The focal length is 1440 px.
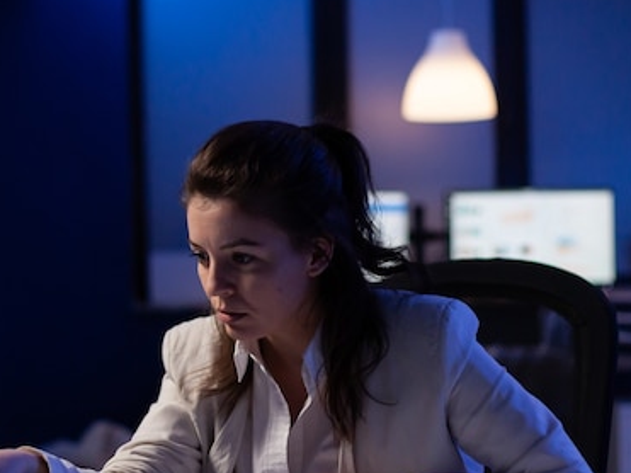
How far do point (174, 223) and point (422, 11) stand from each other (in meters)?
1.31

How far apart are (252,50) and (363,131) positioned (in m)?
0.55

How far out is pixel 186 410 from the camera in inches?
71.7

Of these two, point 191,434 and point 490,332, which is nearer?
point 191,434

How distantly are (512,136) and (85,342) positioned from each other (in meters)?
1.88

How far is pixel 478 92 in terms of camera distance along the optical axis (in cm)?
530

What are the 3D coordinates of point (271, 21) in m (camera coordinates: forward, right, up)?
(5.74, -0.18, 0.85)

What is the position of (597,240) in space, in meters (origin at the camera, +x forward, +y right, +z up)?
(5.53, 1.07, -0.02)

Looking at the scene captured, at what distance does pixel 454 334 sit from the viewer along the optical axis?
1761mm

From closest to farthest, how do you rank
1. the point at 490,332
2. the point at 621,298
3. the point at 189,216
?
the point at 189,216 → the point at 490,332 → the point at 621,298

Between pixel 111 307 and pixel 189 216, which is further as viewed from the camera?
pixel 111 307

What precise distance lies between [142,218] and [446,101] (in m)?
1.27

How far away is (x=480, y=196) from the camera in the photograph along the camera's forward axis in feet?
18.0

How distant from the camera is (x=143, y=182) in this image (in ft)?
18.5

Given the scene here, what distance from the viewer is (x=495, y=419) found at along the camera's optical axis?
1.71 metres

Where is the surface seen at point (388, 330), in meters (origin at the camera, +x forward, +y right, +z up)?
(1.79, 0.09, -0.12)

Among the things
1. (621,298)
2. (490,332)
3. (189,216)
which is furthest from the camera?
(621,298)

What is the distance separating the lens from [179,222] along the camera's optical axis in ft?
18.6

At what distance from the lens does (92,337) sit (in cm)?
548

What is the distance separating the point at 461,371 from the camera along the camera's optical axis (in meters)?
1.74

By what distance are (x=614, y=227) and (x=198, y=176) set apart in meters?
4.03

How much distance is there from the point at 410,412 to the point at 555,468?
0.62ft

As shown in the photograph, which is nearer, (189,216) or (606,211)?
(189,216)
